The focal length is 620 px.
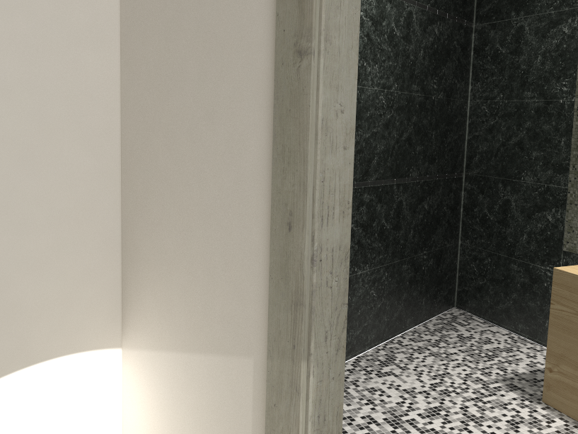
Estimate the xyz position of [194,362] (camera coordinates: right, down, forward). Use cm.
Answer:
(-30, 47, 207)

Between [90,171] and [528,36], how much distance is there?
10.0ft

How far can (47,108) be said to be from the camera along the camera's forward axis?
214 cm

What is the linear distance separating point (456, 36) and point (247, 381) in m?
3.32

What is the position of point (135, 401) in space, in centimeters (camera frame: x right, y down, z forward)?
(-57, 69, 243)

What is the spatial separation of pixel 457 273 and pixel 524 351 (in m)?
1.03

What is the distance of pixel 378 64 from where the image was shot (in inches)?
141

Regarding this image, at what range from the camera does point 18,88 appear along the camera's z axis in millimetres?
2061

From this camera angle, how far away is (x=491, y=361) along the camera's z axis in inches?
146

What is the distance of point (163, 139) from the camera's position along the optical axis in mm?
2117

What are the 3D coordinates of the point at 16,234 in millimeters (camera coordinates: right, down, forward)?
(-872, 56, 2120)

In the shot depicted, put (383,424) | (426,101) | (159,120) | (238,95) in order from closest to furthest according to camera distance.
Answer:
(238,95)
(159,120)
(383,424)
(426,101)

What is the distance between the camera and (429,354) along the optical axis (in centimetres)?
383

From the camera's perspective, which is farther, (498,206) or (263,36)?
(498,206)

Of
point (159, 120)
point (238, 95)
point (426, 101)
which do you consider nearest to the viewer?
point (238, 95)

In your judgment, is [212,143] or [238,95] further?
[212,143]

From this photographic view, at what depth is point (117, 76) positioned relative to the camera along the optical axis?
232 cm

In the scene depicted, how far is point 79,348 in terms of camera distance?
7.70 ft

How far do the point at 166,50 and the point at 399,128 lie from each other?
6.90 ft

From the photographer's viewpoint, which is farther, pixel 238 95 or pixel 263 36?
pixel 238 95

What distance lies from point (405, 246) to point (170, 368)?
2269 millimetres

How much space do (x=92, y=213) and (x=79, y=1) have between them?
28.7 inches

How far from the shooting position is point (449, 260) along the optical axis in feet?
15.3
